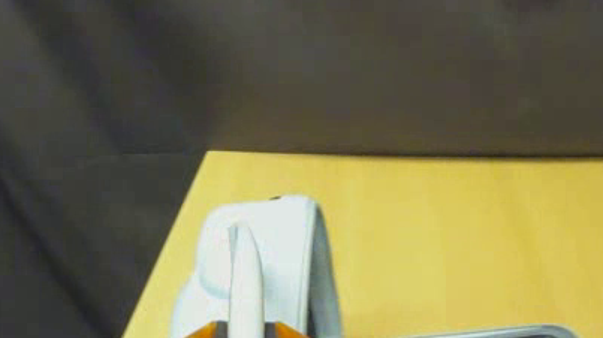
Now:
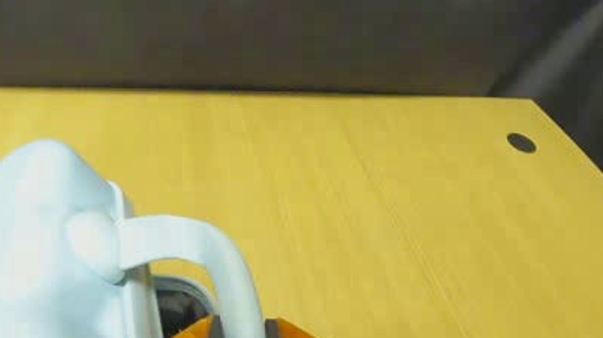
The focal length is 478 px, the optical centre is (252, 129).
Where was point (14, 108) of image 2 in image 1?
[338, 176]
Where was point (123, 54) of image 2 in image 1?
[444, 125]
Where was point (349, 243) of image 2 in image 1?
out of view
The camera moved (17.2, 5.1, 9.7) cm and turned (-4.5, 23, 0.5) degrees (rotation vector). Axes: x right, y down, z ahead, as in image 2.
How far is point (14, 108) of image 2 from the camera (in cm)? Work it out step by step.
Match in image 1: (338, 176)
Lens distortion: too large to triangulate
Depth ≈ 58.8 cm
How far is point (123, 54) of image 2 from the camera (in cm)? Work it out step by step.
Match in image 1: (444, 125)
Lens distortion: too large to triangulate
Depth ≈ 61.2 cm
